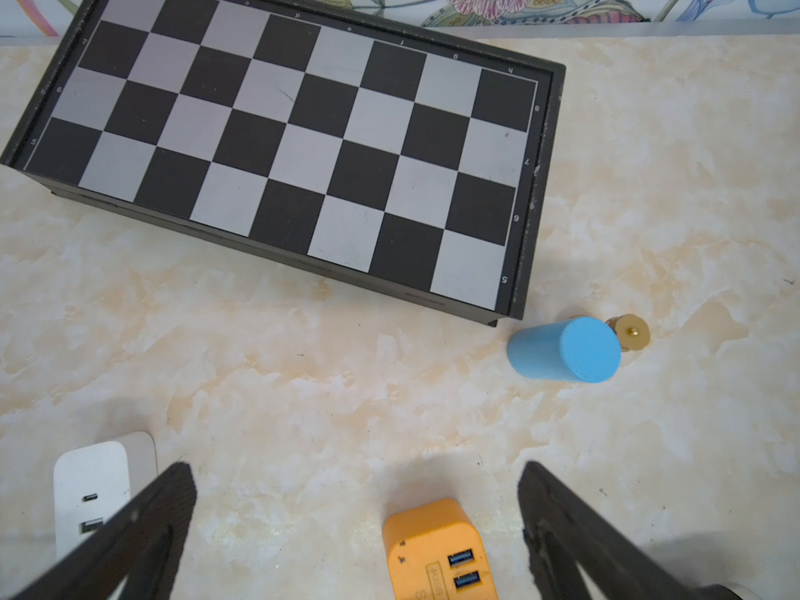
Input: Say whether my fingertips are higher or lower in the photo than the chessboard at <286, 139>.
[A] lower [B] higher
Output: [A]
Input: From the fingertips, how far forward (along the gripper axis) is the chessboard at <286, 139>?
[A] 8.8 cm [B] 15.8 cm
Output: [B]
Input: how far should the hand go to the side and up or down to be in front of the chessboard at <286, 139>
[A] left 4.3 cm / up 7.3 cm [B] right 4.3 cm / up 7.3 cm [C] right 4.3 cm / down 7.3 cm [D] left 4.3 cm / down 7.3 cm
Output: [A]
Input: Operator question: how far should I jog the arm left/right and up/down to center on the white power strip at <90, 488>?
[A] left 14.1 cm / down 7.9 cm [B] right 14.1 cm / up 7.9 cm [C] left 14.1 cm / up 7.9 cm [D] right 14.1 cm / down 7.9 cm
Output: [A]
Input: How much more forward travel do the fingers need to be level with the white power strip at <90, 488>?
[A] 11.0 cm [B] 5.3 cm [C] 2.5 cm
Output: [B]
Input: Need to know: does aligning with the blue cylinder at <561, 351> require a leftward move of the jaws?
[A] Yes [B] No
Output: [B]
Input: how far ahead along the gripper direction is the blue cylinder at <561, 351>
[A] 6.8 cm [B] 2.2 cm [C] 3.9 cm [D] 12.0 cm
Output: [A]
